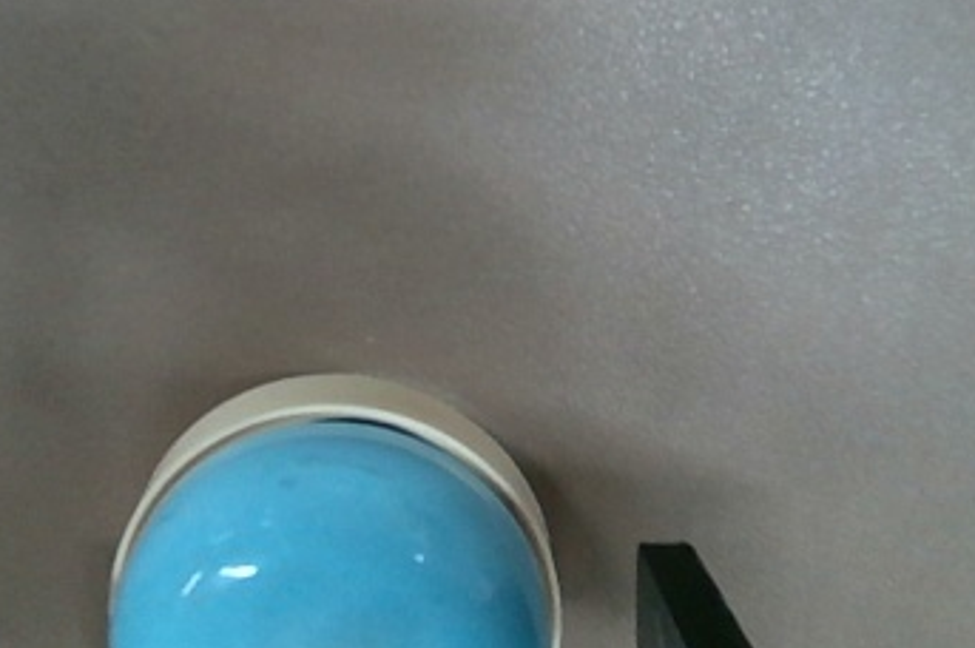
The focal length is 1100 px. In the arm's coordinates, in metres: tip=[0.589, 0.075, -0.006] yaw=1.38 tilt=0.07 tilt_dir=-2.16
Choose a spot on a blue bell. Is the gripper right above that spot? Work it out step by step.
Blue bell: pixel (325, 544)
Going straight down, the gripper lands at: (311, 566)
Error right in the picture ≈ 0.006 m
Error up in the picture ≈ 0.017 m
Picture right, in the arm's axes = (cos(yaw), sin(yaw)) = (cos(1.38), sin(1.38)) = (0.190, 0.982)
Picture up, in the arm's axes = (-sin(yaw), cos(yaw)) = (-0.982, 0.190)
Move = error right * picture right + error up * picture up = 0.006 * (0.190, 0.982) + 0.017 * (-0.982, 0.190) = (-0.016, 0.009) m
Target = tip + move = (0.589, 0.075) + (-0.016, 0.009) = (0.573, 0.084) m
Distance to move = sqrt((-0.016)^2 + 0.009^2) = 0.018 m
Lined up (within 0.02 m)? 0.018 < 0.02, so yes
